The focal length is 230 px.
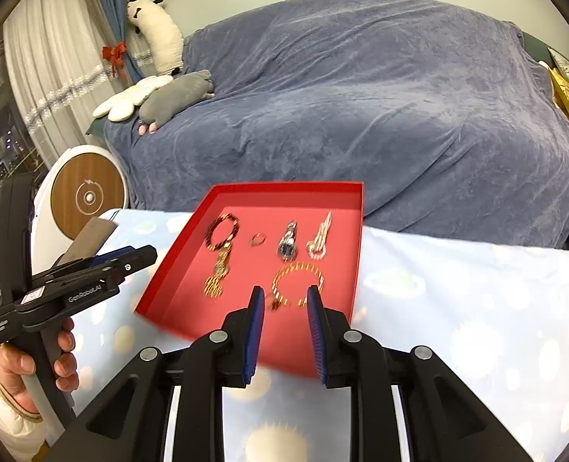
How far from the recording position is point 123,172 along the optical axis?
3.301 ft

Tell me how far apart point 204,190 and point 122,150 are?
576mm

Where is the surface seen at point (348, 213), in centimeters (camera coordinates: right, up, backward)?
(9.2, 2.6, -32.7)

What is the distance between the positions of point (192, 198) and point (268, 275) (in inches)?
32.13

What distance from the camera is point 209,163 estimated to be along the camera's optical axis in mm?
836

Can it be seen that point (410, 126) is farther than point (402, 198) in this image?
No

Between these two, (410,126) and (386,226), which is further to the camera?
(386,226)

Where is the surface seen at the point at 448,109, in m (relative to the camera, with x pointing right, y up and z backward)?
(0.513, 0.380, -0.527)

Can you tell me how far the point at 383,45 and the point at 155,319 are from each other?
1.139 m

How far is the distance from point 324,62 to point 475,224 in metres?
0.845

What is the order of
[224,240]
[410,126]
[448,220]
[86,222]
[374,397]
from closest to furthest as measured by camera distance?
1. [374,397]
2. [224,240]
3. [410,126]
4. [448,220]
5. [86,222]

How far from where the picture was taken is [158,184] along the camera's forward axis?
3.284ft

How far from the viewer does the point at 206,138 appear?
2.580 feet

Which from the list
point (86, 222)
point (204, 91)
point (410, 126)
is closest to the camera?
point (410, 126)

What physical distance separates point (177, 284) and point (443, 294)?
13.50 inches

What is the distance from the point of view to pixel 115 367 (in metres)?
0.222

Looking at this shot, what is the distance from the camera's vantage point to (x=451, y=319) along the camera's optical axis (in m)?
0.192

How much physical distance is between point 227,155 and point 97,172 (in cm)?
73.0

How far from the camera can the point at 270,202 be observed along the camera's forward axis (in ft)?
1.195

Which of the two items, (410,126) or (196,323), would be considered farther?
(410,126)

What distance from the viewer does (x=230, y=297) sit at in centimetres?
27.7

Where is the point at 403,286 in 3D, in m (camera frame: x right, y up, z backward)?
(0.133, -0.062, -0.235)

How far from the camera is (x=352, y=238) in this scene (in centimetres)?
29.7
